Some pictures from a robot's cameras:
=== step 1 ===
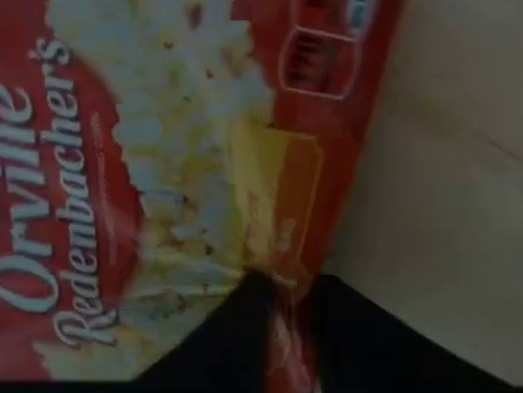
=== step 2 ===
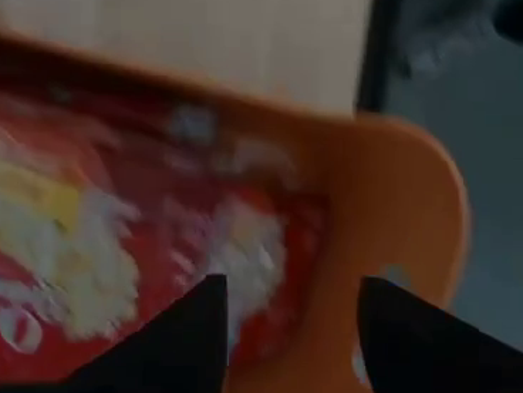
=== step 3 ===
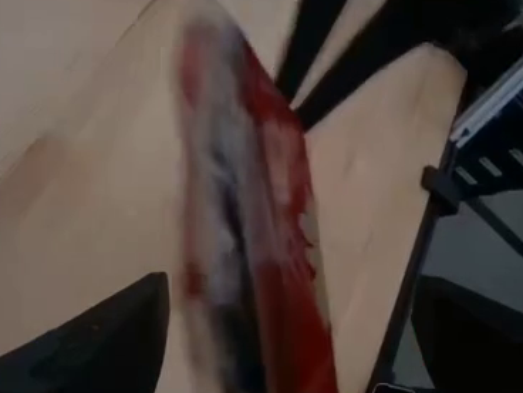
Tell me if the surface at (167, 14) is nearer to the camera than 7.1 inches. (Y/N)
N.
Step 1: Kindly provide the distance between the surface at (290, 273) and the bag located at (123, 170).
About 1.7 inches.
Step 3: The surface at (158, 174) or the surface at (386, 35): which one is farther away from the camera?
The surface at (158, 174).
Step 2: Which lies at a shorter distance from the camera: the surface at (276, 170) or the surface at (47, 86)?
The surface at (47, 86).
